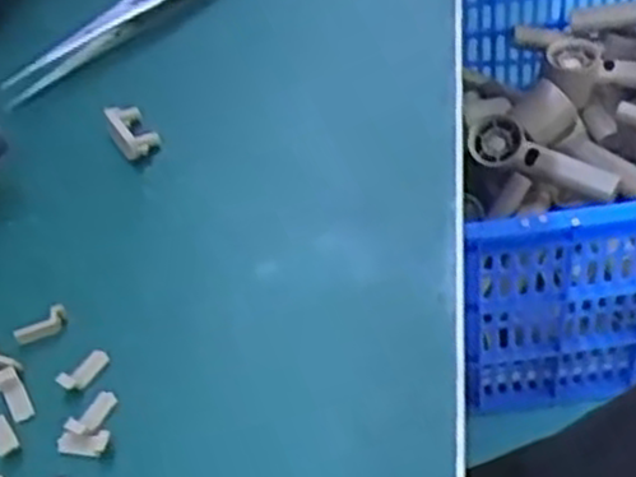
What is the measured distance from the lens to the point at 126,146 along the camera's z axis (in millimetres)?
257

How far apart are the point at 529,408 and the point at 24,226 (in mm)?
797

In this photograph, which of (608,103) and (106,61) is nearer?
(106,61)

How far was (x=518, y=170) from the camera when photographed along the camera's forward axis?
96.1 centimetres

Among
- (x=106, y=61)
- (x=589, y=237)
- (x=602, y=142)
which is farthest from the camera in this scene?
(x=602, y=142)

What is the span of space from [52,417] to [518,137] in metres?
0.823

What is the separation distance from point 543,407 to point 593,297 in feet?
0.529

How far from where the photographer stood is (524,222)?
76.4 centimetres

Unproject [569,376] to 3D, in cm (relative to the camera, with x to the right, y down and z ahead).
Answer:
(25.9, 14.3, 96.3)

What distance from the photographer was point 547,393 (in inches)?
38.20

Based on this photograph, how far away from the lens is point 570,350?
36.15 inches

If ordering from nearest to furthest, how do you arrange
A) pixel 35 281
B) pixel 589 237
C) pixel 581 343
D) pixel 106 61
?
pixel 35 281 < pixel 106 61 < pixel 589 237 < pixel 581 343

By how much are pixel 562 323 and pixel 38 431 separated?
74.2 cm

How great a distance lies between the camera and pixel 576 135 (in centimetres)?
99.2

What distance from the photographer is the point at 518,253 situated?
31.60 inches

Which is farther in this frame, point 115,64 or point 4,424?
point 115,64

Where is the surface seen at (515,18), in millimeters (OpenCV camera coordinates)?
(225, -251, 1077)

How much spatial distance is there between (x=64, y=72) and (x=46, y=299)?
0.251 ft

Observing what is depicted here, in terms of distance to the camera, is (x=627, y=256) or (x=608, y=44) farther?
(x=608, y=44)

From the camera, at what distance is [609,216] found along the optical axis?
0.750m

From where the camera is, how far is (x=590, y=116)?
101.6 cm

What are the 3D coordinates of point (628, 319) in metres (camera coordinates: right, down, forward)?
(0.296, 0.077, 0.884)

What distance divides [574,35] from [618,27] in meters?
0.052
